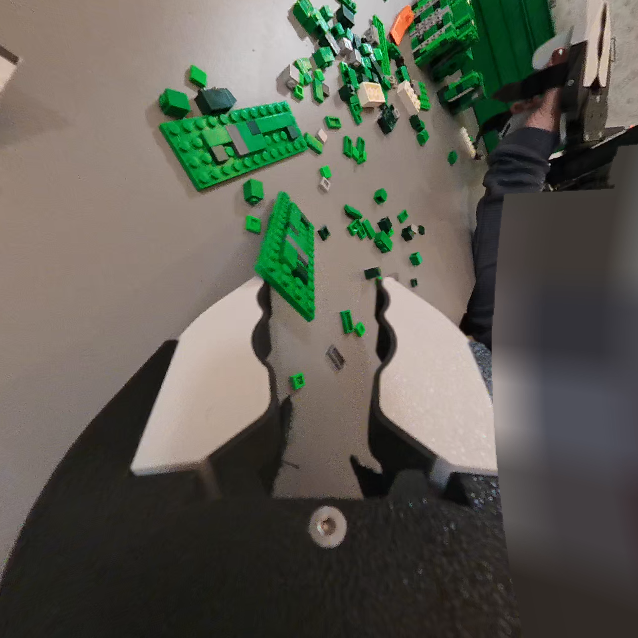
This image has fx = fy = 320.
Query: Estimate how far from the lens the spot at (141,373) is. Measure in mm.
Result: The distance between the lens and the spot at (141,373) is 83 millimetres.
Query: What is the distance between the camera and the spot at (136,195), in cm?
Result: From the viewpoint of this photo, the spot at (136,195) is 13.6 centimetres away.
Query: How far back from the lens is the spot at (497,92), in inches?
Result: Relative to the camera, the spot at (497,92) sits at a depth of 14.5 inches.
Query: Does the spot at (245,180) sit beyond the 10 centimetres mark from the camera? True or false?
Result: true
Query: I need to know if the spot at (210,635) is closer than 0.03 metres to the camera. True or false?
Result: false
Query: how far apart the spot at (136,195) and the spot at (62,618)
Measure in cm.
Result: The straight-line distance between the spot at (136,195) and the spot at (62,618) is 13.7 centimetres.
